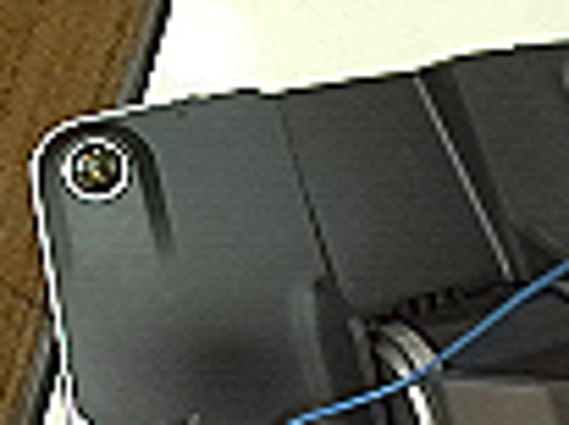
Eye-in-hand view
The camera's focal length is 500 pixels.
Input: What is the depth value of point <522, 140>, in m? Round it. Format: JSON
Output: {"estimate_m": 0.54}
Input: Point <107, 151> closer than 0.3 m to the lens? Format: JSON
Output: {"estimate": false}
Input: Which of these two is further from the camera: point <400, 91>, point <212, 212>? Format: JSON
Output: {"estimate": "point <400, 91>"}
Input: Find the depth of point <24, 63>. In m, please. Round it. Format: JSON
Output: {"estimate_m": 0.69}
